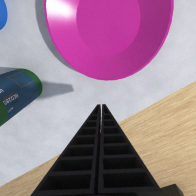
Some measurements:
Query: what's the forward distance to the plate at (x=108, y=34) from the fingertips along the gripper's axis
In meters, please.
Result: About 0.069 meters.
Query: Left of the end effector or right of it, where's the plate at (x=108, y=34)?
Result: Right.
